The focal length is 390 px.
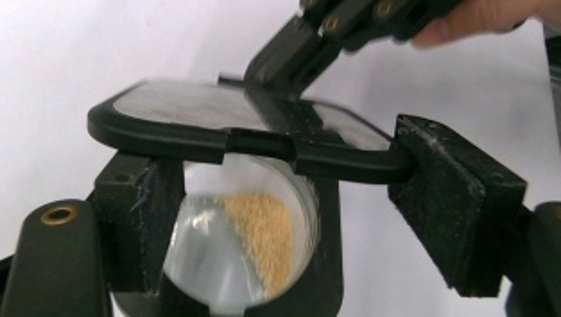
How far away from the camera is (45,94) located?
0.222 metres

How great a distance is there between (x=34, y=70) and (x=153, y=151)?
0.653 ft

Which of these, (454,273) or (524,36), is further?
(524,36)

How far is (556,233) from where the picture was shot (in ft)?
0.212

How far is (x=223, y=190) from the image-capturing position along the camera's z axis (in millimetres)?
220

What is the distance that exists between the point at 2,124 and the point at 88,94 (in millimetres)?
50

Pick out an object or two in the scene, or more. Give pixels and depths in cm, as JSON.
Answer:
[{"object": "container", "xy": [255, 235], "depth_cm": 21.2}]

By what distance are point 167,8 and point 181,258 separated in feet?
0.572

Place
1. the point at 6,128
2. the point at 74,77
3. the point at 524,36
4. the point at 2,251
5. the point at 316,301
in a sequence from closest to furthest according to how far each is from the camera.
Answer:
the point at 316,301 < the point at 2,251 < the point at 6,128 < the point at 74,77 < the point at 524,36

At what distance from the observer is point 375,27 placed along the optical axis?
0.154 metres

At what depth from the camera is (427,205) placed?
8.8 centimetres

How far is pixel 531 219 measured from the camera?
0.071 meters

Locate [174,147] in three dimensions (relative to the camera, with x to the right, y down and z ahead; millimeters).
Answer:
(-22, -2, 81)

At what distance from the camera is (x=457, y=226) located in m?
0.078

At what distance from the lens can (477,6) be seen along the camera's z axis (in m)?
0.162

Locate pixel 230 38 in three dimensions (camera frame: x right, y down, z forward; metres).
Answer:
(-0.035, -0.084, 0.265)

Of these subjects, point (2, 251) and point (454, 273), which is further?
point (2, 251)

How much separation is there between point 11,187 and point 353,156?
0.638 feet
